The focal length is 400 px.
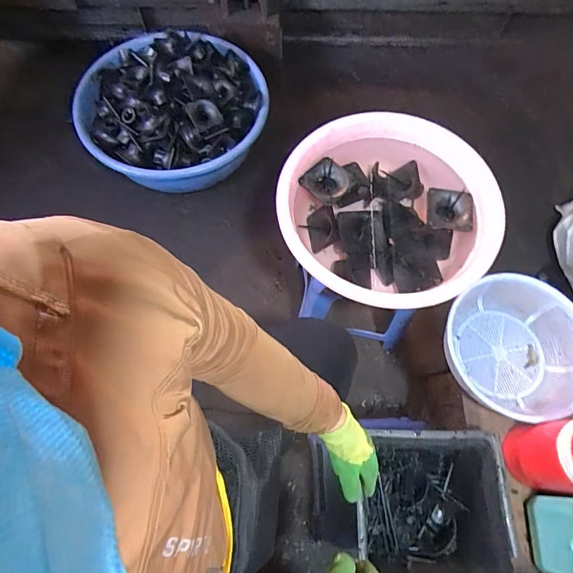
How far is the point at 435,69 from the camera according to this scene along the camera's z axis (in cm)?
174.6

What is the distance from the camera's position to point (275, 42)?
1395 millimetres

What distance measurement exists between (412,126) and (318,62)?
1.159 metres

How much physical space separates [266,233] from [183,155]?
384 mm

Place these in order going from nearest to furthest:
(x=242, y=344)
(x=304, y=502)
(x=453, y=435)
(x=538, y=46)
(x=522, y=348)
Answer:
(x=242, y=344) < (x=453, y=435) < (x=522, y=348) < (x=304, y=502) < (x=538, y=46)

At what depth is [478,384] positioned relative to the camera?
30.72 inches

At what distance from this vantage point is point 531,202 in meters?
1.876

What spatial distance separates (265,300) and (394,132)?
714mm

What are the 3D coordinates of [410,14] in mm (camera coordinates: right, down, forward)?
(508, -1112, 1655)

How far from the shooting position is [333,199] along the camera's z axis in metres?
0.846

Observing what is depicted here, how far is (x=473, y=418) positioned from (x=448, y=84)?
1531mm

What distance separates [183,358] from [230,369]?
0.199m

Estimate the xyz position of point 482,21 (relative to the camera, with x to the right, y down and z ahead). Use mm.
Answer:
(795, -1075, 1642)

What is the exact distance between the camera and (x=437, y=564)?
0.718 m

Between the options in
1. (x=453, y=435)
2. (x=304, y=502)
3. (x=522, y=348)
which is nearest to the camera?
(x=453, y=435)

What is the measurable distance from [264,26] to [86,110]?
69.6 cm

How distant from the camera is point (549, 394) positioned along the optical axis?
29.99 inches

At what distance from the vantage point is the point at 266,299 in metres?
1.398

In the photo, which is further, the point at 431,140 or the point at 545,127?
the point at 545,127

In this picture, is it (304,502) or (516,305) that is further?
(304,502)

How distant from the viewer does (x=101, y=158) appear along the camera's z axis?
4.372ft

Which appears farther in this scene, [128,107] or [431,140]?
[128,107]

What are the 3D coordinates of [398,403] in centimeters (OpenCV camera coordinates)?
(33.8, 35.5, 122.3)
